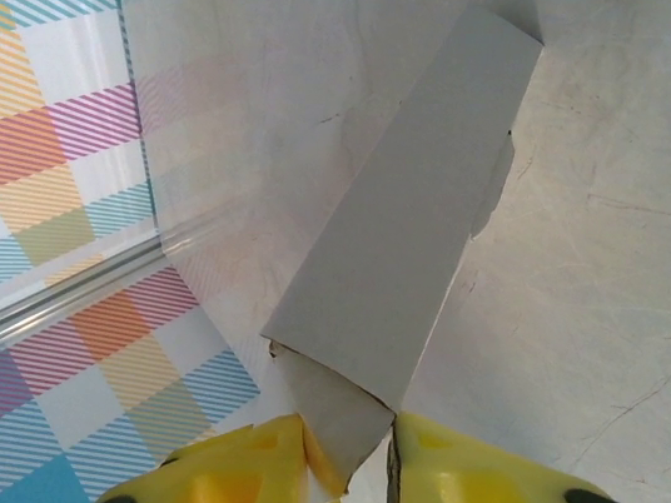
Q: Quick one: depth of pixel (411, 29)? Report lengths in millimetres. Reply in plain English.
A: The z-distance from the camera to pixel (411, 29) is 190 millimetres.
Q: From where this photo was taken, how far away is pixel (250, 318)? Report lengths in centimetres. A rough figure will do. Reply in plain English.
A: Pixel (250, 318) is at a depth of 55 centimetres.
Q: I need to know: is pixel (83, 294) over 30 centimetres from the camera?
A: yes
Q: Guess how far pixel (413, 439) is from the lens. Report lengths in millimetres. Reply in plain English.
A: Looking through the camera, pixel (413, 439) is about 78 millimetres away.
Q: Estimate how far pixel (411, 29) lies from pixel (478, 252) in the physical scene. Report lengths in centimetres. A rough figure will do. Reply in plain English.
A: Measured in 3D, the distance from pixel (478, 252) to pixel (411, 29) is 10 centimetres.
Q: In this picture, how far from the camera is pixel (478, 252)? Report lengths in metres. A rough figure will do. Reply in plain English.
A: In camera coordinates, pixel (478, 252) has a depth of 0.22 metres.
